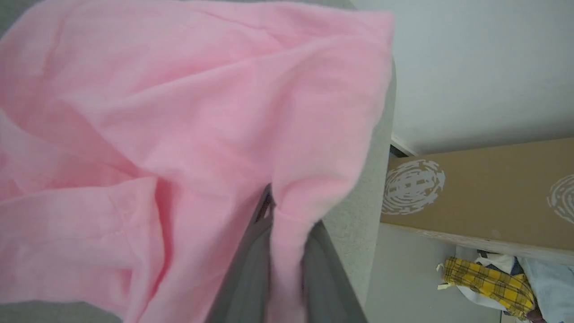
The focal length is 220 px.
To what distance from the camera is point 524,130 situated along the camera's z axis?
456 mm

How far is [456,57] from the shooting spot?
36.7cm

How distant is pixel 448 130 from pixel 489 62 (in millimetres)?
206

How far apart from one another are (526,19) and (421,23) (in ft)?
0.45

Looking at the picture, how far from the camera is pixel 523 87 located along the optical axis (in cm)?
37.0

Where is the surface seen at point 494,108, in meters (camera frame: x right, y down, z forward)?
(0.424, -0.142, 0.435)

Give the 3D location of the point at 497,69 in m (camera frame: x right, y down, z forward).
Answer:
(0.360, -0.186, 0.362)

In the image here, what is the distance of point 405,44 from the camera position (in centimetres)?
37.6

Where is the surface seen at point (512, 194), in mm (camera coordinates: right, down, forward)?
(520, 38, 490)

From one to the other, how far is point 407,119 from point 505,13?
0.28m

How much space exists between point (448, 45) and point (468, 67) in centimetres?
6.3

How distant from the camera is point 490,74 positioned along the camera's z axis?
37.4cm

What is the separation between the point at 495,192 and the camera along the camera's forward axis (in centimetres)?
49.6

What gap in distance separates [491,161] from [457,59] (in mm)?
275

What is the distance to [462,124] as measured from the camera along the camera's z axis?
0.50 meters

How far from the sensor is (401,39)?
0.37 metres

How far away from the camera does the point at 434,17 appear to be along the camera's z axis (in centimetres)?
32.3

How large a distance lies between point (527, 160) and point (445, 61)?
325mm
